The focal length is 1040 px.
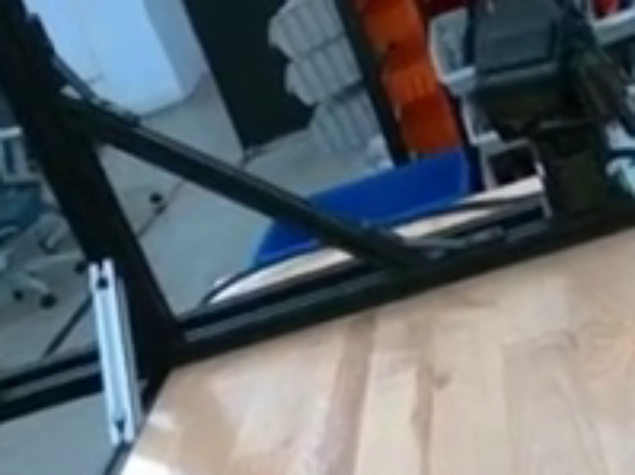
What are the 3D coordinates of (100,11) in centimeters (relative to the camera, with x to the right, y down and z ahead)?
(-117.3, -120.2, 572.6)

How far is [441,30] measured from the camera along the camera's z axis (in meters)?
2.702

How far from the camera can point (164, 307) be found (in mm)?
856

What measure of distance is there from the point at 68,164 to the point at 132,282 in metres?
0.107

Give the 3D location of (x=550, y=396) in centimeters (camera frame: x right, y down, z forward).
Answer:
(13.6, 9.4, 59.4)

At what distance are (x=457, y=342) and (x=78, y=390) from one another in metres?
0.356

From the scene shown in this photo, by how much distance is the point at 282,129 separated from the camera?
563.1 cm

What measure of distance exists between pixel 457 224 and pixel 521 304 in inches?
6.21

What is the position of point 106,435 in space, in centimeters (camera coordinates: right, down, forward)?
(-16.3, 15.4, 78.2)

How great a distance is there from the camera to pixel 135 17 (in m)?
5.742

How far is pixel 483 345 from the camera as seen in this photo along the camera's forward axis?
0.689 metres

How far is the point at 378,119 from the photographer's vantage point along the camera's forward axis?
3118mm

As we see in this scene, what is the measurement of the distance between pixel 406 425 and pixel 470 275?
21.0 centimetres

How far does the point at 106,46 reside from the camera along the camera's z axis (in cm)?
575.4

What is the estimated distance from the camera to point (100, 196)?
813 millimetres

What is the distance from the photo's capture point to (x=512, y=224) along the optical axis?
84.4cm
